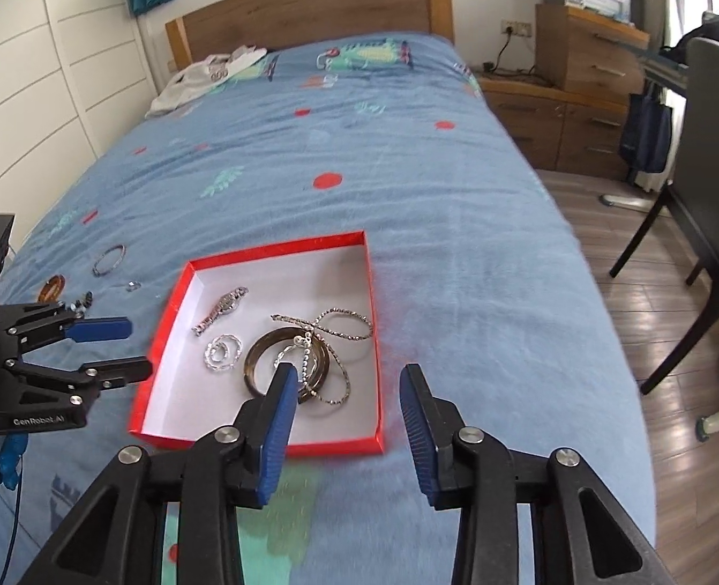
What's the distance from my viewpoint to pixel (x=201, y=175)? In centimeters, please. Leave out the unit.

55.8

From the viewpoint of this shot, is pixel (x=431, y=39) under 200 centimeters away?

Yes

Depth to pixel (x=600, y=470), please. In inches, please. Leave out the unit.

6.7

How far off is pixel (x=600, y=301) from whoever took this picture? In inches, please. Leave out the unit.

11.6

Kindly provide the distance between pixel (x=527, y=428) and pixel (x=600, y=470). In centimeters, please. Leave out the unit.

7.5

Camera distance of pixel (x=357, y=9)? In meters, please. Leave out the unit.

1.178

